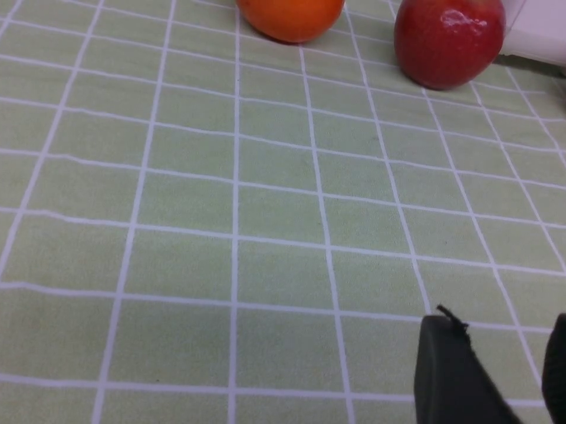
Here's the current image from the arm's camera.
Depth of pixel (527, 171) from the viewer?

380 mm

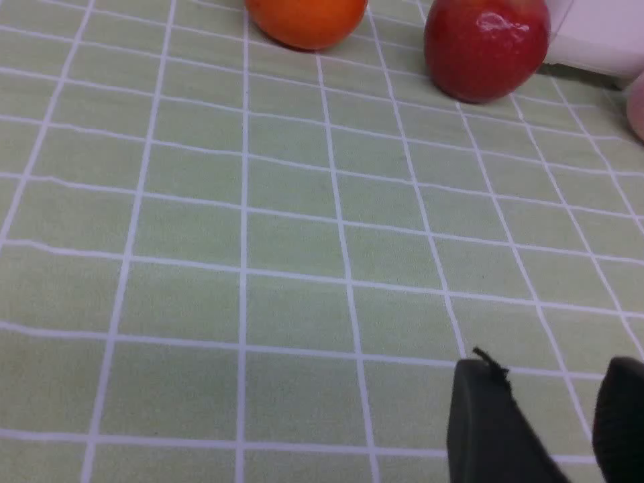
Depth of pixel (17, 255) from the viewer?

232 mm

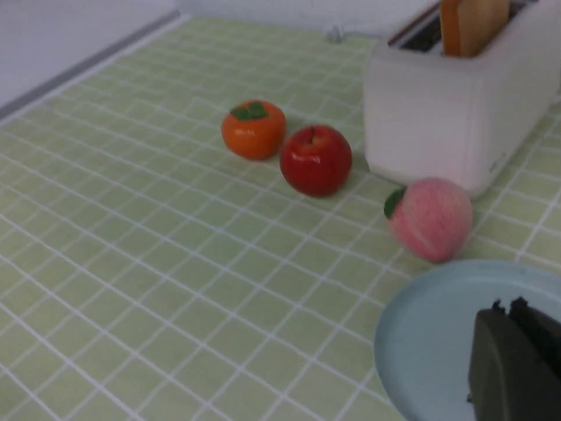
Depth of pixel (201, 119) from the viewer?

797 mm

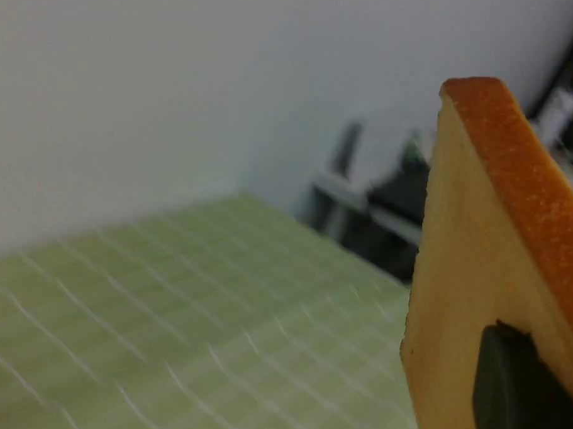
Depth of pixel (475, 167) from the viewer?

123 mm

